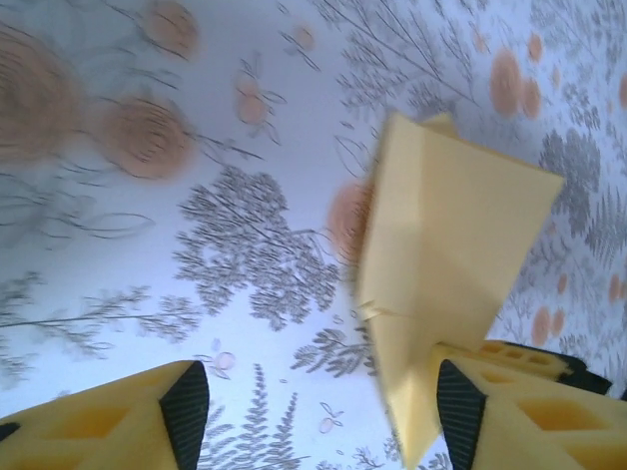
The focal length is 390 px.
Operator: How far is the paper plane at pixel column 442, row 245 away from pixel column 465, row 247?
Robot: 0.012m
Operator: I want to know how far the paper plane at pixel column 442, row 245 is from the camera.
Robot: 0.208m
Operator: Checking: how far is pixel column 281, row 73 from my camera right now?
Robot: 0.163m
